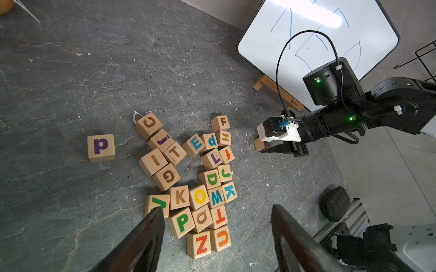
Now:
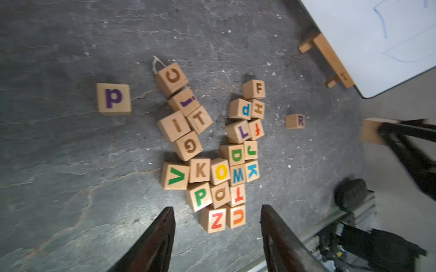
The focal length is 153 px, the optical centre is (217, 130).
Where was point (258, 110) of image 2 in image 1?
[226, 139]
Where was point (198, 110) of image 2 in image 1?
[173, 145]
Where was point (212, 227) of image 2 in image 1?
[198, 252]
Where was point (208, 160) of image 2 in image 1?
[186, 186]
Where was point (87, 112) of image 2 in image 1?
[77, 161]
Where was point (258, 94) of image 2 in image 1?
[223, 126]
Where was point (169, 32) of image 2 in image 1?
[145, 92]
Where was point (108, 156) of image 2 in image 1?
[94, 198]
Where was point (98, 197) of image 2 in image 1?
[84, 239]
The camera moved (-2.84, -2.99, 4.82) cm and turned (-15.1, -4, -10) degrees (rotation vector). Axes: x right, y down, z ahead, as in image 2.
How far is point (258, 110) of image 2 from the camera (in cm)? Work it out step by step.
In image 1: (226, 139)
Lens distortion: small
Corrected for the turn = (226, 139) rotated by (15.1, 4, 10) degrees = (239, 101)
Parallax in x = 239 − 258 = -19 px
Pixels from centre = 239 − 217 = 22 px
Depth = (focal length × move right − pixels from centre × move ahead) ÷ parallax = (153 × (-2.84) − 22 × 4.82) ÷ (-19) = (-434.52 − 106.04) ÷ (-19) = -540.56 ÷ (-19) = 28.5 cm
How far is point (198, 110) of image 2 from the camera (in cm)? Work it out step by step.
In image 1: (173, 145)
Lens distortion: small
Corrected for the turn = (173, 145) rotated by (15.1, 4, 10) degrees = (185, 98)
Parallax in x = 185 − 198 = -13 px
Pixels from centre = 185 − 217 = -32 px
Depth = (focal length × move right − pixels from centre × move ahead) ÷ parallax = (153 × (-2.84) − (-32) × 4.82) ÷ (-13) = (-434.52 − (-154.24)) ÷ (-13) = -280.28 ÷ (-13) = 21.6 cm
